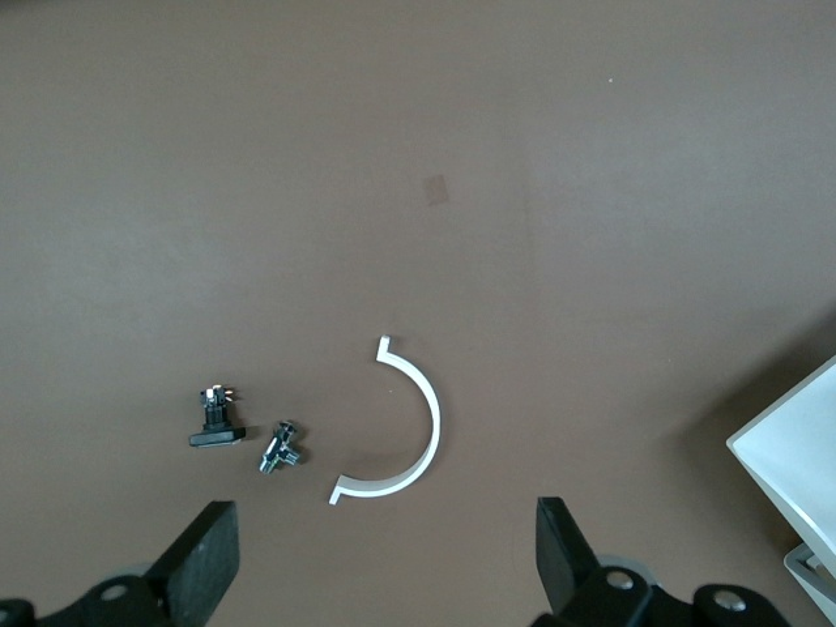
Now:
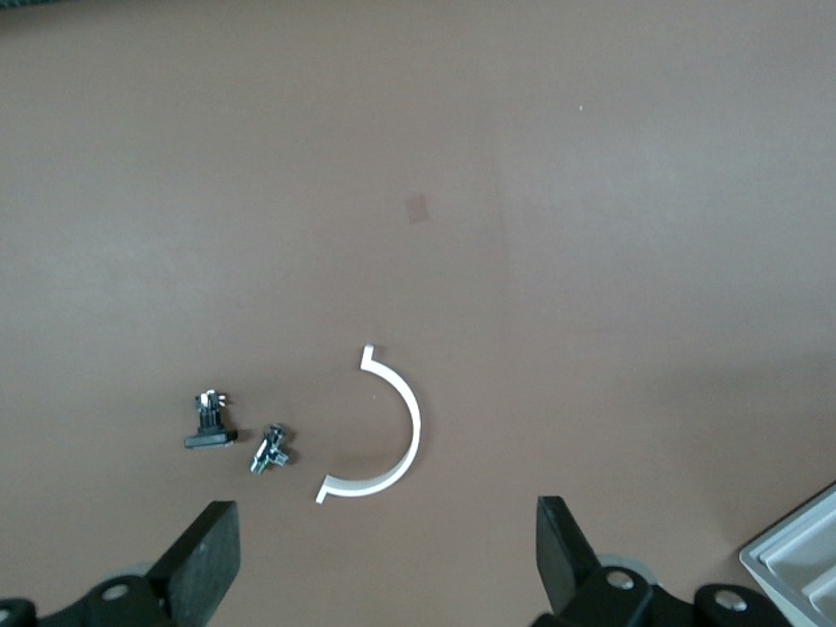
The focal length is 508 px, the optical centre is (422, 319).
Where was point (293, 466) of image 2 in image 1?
[304, 466]
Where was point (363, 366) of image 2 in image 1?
[379, 358]
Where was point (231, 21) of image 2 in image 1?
out of view
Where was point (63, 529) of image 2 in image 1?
[62, 532]
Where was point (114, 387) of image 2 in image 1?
[115, 382]
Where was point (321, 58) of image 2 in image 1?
[333, 29]
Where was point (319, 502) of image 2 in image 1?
[332, 503]
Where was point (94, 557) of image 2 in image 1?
[95, 561]
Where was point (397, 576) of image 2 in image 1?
[416, 582]
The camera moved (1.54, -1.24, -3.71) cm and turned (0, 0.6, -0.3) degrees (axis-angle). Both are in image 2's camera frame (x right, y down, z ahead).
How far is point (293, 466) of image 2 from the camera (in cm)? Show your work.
Match in image 1: (304, 466)
Lens distortion: small
Without the rotation = (304, 466) rotated by (0, -0.6, 0.3) degrees = (298, 466)
Shift in x = 298 - 293 = 5 px, too small to triangulate
Depth ≈ 61.0 cm
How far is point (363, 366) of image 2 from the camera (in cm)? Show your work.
Match in image 1: (379, 358)
Lens distortion: small
Without the rotation = (379, 358) rotated by (0, -0.6, 0.3) degrees = (373, 358)
Shift in x = 373 - 363 = 10 px
Pixels from centre = 373 - 422 = -49 px
Depth = (focal length × move right - pixels from centre × move ahead) / shift = (508 × 1.54 - (-49) × (-3.71)) / 10 = (782.32 - 181.79) / 10 = 600.53 / 10 = 60.1 cm
